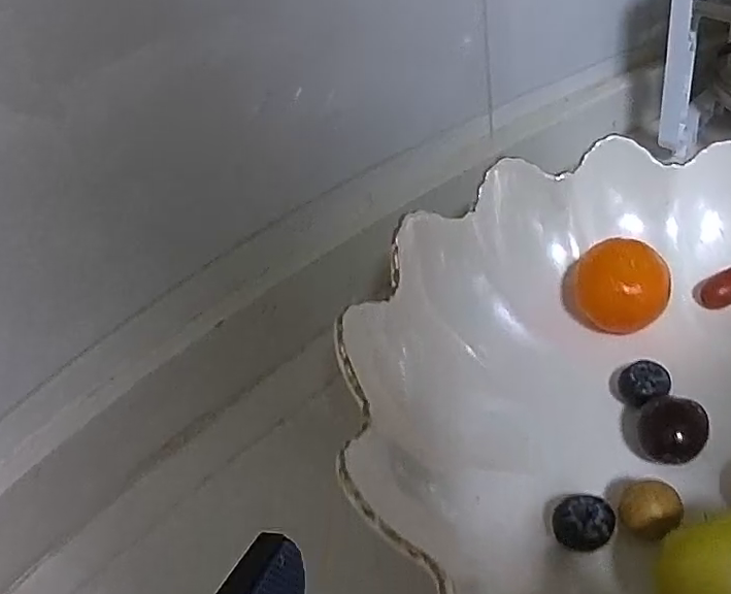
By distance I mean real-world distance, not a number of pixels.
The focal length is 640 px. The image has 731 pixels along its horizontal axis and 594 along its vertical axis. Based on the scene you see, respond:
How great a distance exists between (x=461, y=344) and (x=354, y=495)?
10.8 centimetres

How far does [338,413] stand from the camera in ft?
0.94

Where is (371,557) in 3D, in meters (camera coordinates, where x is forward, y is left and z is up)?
(0.226, 0.001, -0.097)

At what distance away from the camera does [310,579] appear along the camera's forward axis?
0.22m

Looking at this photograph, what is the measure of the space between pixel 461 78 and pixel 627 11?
0.17 meters

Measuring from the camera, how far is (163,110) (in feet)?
0.79

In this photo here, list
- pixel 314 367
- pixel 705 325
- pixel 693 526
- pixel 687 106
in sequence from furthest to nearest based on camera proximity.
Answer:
pixel 687 106 → pixel 314 367 → pixel 705 325 → pixel 693 526

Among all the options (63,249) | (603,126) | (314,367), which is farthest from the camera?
(603,126)

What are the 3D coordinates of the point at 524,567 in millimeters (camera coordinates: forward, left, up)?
(189, -50, -89)

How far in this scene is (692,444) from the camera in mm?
206

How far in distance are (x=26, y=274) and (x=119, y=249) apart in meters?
0.04

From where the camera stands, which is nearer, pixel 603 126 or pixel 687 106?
pixel 687 106

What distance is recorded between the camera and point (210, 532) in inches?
9.82

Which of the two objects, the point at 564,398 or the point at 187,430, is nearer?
the point at 564,398

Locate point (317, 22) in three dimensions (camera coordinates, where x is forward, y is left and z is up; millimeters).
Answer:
(267, 27, 123)

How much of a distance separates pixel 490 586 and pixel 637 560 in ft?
0.20

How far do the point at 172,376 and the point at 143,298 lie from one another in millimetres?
37

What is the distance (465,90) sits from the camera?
1.121 feet

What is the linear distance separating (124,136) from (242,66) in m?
0.06

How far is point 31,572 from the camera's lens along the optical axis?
24.8 cm

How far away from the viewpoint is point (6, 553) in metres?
0.24

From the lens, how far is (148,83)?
0.759ft

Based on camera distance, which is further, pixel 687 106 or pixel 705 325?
pixel 687 106
